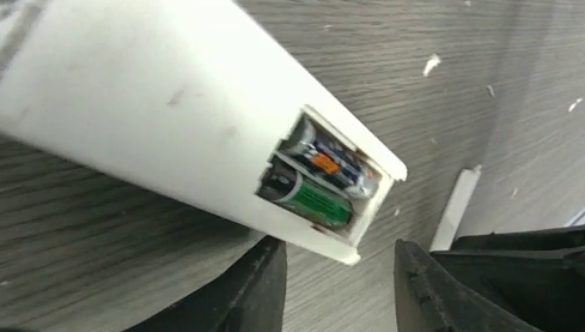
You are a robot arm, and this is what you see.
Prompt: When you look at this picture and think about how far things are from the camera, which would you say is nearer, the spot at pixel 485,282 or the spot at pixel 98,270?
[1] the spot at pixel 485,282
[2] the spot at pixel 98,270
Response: [2] the spot at pixel 98,270

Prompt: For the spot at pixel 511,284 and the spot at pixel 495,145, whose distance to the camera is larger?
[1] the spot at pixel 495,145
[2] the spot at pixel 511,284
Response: [1] the spot at pixel 495,145

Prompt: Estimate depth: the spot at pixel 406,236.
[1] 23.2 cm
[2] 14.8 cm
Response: [1] 23.2 cm

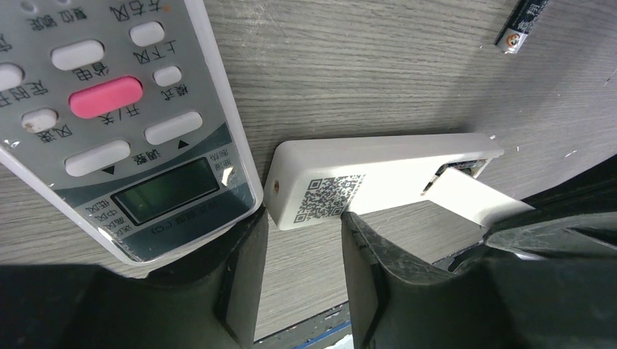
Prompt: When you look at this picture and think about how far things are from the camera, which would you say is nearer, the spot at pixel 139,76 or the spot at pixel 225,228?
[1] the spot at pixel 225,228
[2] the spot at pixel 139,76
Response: [2] the spot at pixel 139,76

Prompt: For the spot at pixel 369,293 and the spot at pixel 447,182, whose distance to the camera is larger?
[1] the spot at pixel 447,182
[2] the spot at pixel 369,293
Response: [1] the spot at pixel 447,182

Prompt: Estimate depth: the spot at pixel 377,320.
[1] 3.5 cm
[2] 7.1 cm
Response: [2] 7.1 cm

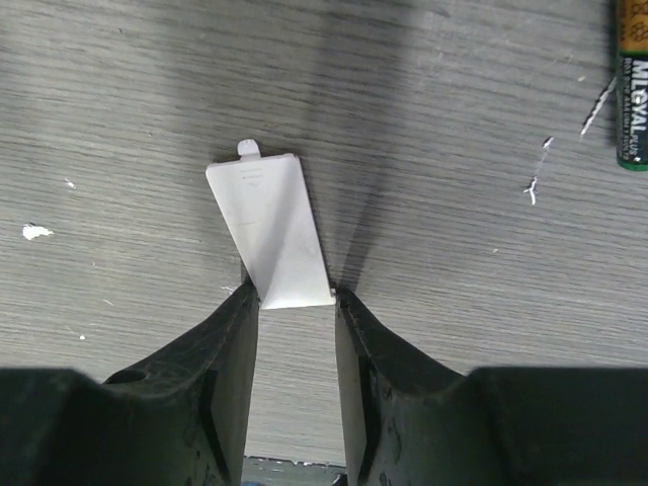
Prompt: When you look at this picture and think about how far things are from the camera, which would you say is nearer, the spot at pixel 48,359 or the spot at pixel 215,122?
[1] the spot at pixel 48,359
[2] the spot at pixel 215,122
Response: [2] the spot at pixel 215,122

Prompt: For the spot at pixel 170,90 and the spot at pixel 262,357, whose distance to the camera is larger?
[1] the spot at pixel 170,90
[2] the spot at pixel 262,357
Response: [2] the spot at pixel 262,357

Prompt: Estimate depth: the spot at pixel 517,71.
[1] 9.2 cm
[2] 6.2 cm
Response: [1] 9.2 cm

